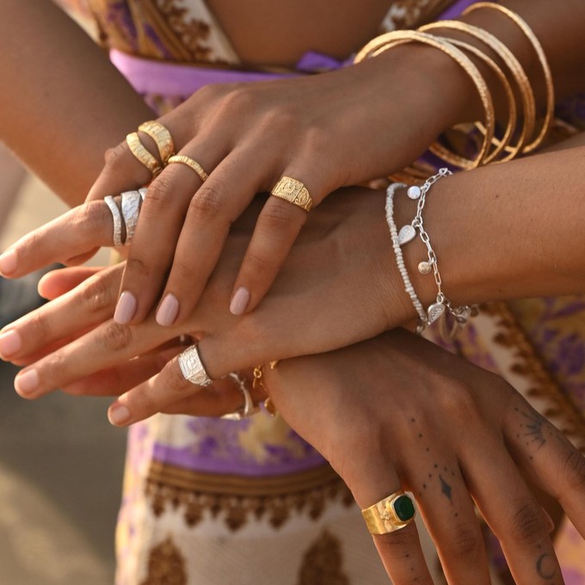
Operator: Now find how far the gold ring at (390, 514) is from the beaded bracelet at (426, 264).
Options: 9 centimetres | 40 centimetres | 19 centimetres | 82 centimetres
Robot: 9 centimetres
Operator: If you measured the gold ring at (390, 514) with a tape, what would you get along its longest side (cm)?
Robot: 2 centimetres
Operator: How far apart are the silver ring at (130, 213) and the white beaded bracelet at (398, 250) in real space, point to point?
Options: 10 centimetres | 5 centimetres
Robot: 10 centimetres
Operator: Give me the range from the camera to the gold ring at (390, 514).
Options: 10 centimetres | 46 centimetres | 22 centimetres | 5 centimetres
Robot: 46 centimetres
